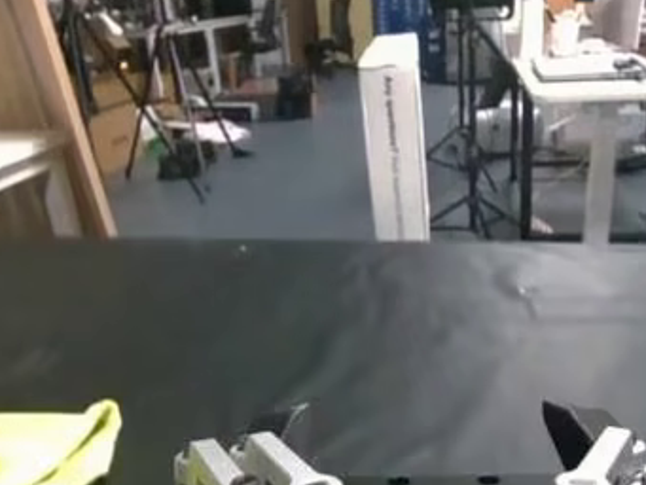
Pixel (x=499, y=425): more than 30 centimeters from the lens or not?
yes
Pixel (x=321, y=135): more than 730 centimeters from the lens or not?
no
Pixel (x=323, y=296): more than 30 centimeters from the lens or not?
yes
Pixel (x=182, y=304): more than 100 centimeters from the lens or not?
no
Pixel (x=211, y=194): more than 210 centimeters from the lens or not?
yes
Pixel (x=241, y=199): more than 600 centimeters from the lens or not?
no
